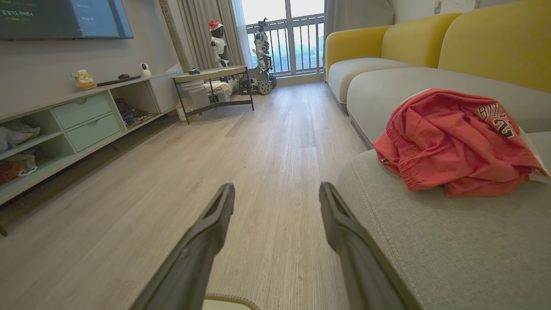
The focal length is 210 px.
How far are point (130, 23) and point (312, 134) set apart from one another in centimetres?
234.0

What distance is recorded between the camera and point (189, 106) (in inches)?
88.92

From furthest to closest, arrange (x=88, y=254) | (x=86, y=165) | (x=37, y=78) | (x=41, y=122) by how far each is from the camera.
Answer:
(x=86, y=165)
(x=37, y=78)
(x=41, y=122)
(x=88, y=254)

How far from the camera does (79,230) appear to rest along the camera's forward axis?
93.7cm

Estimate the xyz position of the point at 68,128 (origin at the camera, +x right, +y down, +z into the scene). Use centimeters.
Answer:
(-126.3, -16.0, 127.0)

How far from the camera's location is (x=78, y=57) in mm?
1665

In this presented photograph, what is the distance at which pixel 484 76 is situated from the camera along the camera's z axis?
3.351 ft

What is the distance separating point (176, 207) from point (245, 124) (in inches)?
44.65

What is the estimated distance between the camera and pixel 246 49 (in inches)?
137.37

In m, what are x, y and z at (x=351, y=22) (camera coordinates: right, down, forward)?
(1.101, -1.898, 3.025)

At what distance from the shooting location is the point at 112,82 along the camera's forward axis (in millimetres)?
1842

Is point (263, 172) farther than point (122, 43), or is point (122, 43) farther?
point (122, 43)

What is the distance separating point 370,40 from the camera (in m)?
2.451

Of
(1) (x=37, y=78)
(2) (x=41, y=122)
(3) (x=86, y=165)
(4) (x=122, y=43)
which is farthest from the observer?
(4) (x=122, y=43)

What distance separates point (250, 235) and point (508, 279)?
68.3cm

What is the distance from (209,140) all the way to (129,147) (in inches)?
29.63

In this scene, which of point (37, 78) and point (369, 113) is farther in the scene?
point (37, 78)

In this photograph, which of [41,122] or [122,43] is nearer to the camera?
[41,122]

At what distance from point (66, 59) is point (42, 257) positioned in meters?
1.532

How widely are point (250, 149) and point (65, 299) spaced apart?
1.083 metres

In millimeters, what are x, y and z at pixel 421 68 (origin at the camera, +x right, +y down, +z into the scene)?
(883, -520, 1268)

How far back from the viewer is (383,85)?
1.059m

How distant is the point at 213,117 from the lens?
2.346 m
